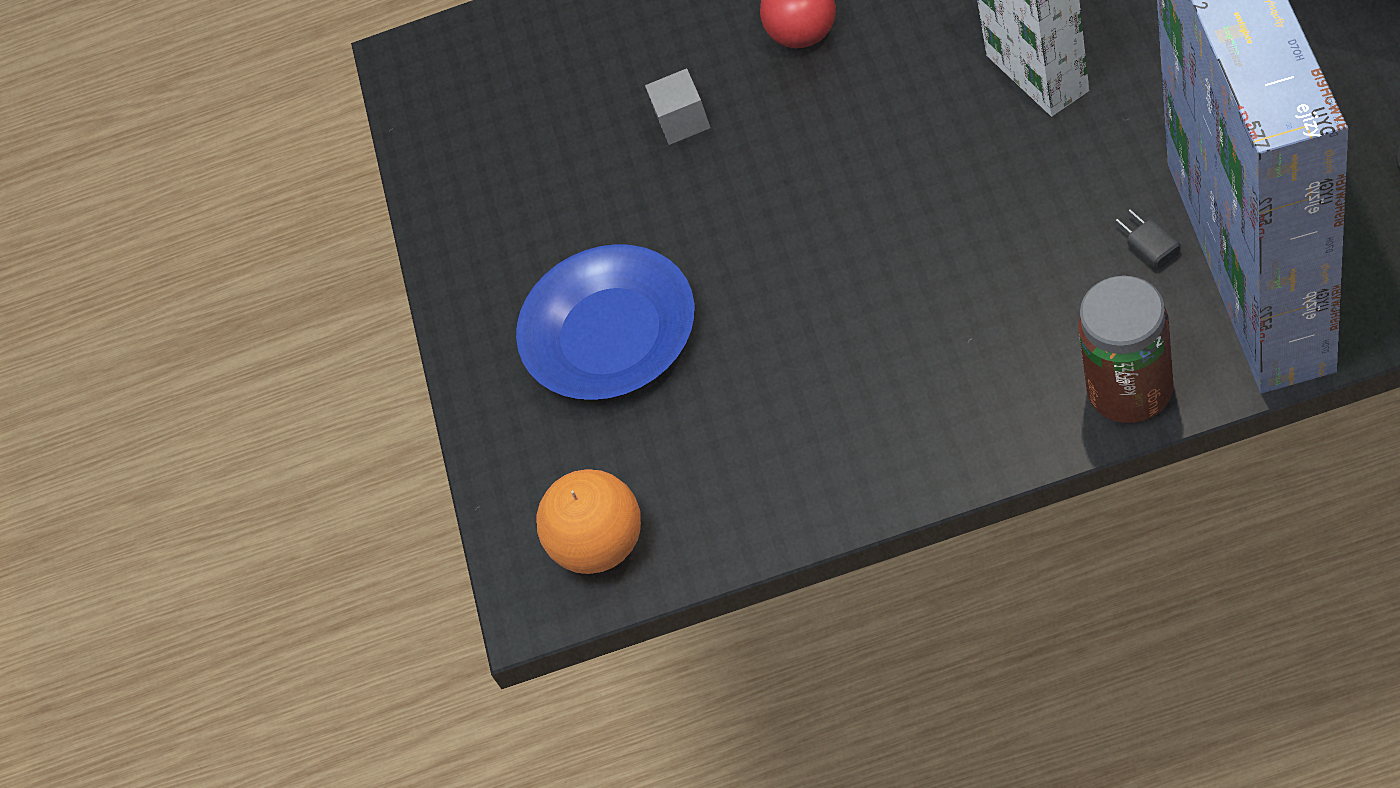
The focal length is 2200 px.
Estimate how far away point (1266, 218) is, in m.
1.417
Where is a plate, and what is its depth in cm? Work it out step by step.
Location: (605, 322)
Opposite edges: (521, 357), (689, 286)
Apparent size = √((689 − 521)² + (357 − 286)²) = 182 px
True size ≈ 14.4 cm
Depth = focal length × true size / apparent size = 2200 × 14.4 / 182 = 174.1 cm
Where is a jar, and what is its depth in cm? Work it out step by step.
Location: (1126, 349)
Opposite edges: (1082, 353), (1170, 345)
Apparent size = √((1170 − 1082)² + (353 − 345)²) = 88 px
True size ≈ 6.1 cm
Depth = focal length × true size / apparent size = 2200 × 6.1 / 88 = 152.5 cm
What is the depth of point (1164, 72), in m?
1.612
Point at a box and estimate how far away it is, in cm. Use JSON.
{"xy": [1259, 176], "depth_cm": 137.7}
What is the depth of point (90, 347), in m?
2.960
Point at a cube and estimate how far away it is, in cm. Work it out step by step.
Location: (678, 106)
Opposite edges: (666, 77), (689, 135)
Apparent size = √((689 − 666)² + (135 − 77)²) = 62 px
True size ≈ 5.1 cm
Depth = focal length × true size / apparent size = 2200 × 5.1 / 62 = 181.0 cm
